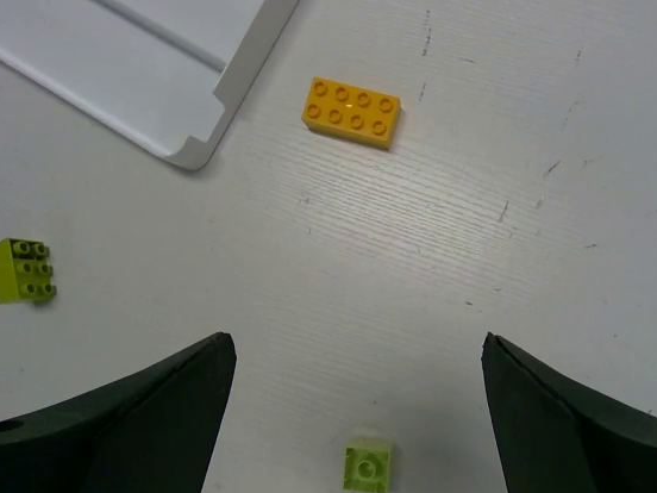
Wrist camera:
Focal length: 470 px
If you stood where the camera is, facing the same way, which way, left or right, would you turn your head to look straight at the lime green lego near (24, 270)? Left
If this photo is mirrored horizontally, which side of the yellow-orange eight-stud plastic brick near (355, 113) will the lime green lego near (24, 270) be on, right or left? Right
